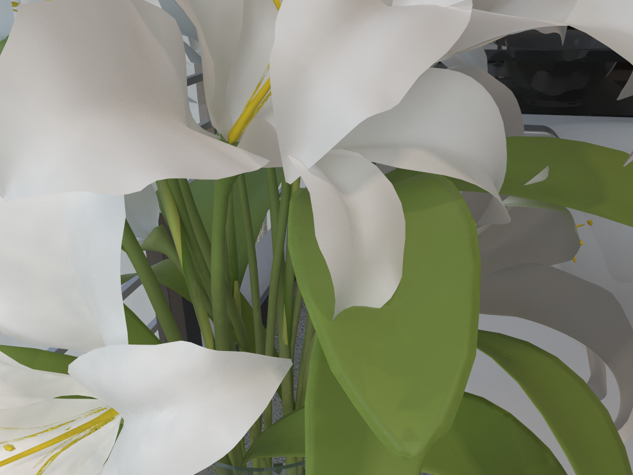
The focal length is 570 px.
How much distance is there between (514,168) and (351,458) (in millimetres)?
152

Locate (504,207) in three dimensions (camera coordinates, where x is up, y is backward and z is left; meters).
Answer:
(0.01, -0.21, -0.07)

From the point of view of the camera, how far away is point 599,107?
3267mm

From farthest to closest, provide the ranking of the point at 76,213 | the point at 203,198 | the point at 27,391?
the point at 203,198 → the point at 27,391 → the point at 76,213

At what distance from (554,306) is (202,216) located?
273 millimetres

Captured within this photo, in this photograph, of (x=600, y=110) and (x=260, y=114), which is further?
(x=600, y=110)

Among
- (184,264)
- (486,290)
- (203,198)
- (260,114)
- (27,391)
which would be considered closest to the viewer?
(260,114)

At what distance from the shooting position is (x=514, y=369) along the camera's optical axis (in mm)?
260

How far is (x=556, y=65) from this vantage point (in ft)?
10.6

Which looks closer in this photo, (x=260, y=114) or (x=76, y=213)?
(x=76, y=213)

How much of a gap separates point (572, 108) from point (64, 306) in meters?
3.55

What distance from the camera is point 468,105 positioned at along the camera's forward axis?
207 mm

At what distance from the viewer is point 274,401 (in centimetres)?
49

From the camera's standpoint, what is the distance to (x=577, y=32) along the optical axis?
124 inches

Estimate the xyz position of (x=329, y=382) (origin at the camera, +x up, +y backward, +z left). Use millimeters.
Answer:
(-54, -213, -5)

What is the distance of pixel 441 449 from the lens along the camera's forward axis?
0.29 metres

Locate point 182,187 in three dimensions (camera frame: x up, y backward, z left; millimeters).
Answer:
(31, -346, 81)

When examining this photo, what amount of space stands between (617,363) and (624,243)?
2.01 meters

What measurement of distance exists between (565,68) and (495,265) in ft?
10.9

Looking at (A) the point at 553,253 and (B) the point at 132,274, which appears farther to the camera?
(B) the point at 132,274

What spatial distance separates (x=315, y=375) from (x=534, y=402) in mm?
96

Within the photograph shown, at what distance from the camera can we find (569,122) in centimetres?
213

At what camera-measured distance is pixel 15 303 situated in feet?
0.70
